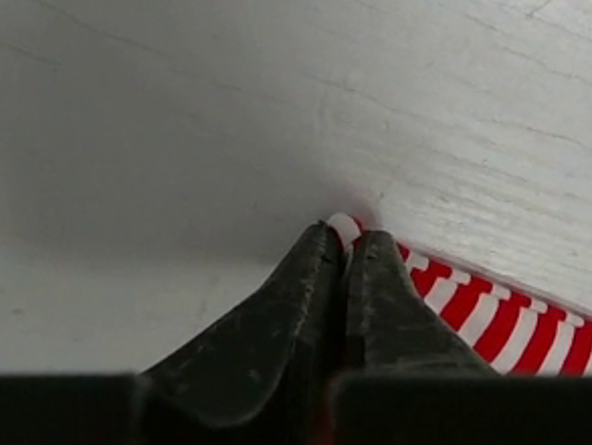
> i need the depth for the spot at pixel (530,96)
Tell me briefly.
Estimated at 13.7 cm.
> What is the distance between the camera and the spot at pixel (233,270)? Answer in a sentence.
Its depth is about 15.4 cm.
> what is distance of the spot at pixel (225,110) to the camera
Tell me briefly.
Around 13.8 cm.
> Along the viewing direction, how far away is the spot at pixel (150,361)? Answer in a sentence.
The camera is 16.4 cm from the spot at pixel (150,361).
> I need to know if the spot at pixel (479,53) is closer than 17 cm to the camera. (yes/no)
Yes.
